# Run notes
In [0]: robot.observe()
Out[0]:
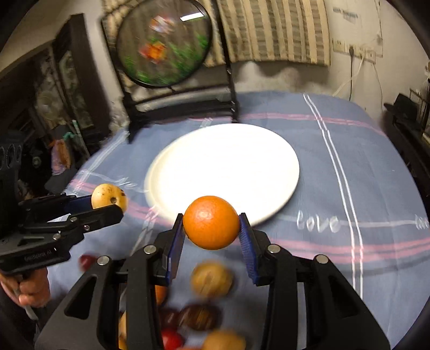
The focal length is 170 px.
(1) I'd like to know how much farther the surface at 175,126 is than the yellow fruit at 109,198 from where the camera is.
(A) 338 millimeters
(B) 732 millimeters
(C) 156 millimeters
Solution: (A)
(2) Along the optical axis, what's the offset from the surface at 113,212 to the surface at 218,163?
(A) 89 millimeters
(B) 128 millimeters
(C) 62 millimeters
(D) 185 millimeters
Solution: (D)
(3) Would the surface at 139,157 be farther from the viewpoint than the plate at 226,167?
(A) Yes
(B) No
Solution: (A)
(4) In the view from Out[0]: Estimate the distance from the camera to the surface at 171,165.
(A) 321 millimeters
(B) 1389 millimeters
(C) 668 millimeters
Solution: (A)
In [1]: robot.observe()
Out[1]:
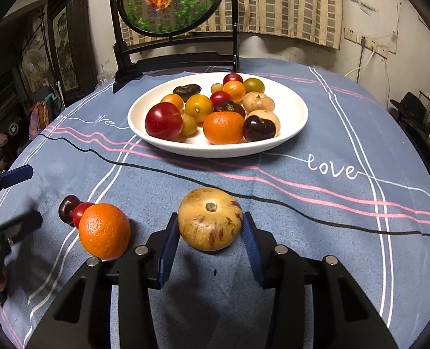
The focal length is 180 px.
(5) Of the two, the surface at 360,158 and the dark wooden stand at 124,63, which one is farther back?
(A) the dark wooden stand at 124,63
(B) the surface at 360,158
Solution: (A)
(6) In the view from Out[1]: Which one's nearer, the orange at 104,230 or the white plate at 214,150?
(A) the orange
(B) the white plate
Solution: (A)
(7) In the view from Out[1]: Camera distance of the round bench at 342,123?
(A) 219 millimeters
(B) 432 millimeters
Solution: (A)
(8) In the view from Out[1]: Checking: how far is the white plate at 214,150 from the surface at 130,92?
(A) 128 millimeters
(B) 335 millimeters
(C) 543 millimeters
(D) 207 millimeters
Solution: (B)
